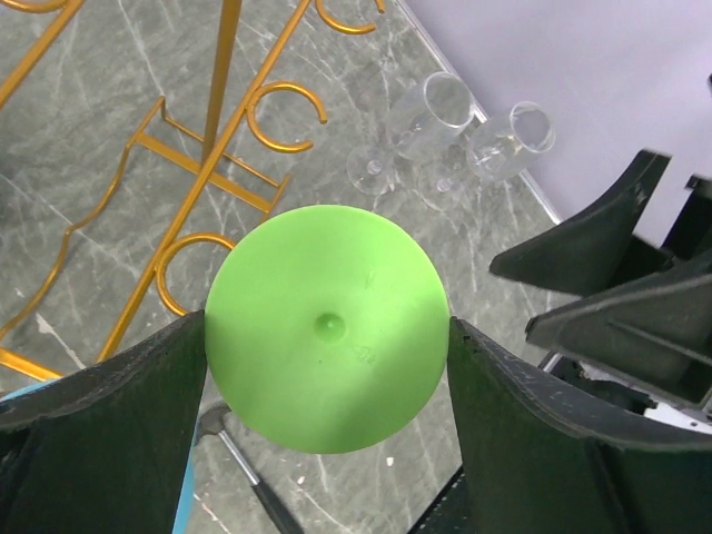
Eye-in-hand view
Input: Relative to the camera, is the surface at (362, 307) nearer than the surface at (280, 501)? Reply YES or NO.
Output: YES
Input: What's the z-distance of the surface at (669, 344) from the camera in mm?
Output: Depth: 217 millimetres.
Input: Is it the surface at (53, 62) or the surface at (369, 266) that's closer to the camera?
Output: It looks like the surface at (369, 266) is nearer.
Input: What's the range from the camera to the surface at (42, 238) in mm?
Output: 456 millimetres from the camera.
